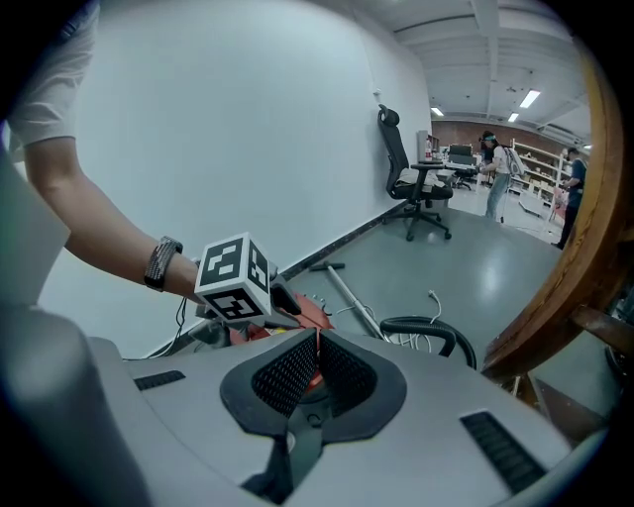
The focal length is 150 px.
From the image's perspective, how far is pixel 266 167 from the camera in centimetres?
70.4

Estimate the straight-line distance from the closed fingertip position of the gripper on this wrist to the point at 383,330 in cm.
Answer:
50.0

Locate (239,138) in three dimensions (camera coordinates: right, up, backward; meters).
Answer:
(-0.388, 0.564, -0.560)

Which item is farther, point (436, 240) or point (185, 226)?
point (436, 240)

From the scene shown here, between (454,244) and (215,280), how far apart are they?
62.38 inches

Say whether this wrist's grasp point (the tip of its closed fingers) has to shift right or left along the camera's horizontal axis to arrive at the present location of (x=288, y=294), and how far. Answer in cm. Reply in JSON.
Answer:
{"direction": "left", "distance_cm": 5.2}

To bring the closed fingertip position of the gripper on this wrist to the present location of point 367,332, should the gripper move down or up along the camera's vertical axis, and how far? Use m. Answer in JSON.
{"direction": "down", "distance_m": 0.320}

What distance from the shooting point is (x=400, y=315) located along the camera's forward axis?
27.38 inches

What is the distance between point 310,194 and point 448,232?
125.1 cm

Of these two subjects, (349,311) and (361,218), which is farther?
(361,218)

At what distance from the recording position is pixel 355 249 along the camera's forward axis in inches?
48.93

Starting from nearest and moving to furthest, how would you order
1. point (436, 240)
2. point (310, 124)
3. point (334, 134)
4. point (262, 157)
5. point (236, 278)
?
point (236, 278)
point (262, 157)
point (310, 124)
point (334, 134)
point (436, 240)

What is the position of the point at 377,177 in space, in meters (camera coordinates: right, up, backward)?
(0.555, 0.746, -1.296)

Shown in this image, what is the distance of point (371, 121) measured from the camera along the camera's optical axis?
1003 mm

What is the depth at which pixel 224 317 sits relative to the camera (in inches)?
6.19

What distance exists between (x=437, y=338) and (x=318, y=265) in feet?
2.78

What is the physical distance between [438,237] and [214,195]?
1707 mm

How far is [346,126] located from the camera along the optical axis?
88.5 centimetres

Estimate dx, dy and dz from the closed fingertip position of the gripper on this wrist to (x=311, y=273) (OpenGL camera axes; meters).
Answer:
(-0.055, -0.081, -0.965)

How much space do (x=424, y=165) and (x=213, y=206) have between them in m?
1.32

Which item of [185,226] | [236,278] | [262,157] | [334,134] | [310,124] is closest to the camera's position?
[236,278]

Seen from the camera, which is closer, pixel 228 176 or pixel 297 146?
pixel 228 176

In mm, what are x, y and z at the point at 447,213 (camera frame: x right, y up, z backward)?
(1631, 539, -1549)

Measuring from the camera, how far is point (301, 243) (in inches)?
40.19

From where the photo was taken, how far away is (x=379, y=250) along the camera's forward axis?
1.18 metres

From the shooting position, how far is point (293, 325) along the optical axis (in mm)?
256

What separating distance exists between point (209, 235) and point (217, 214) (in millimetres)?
110
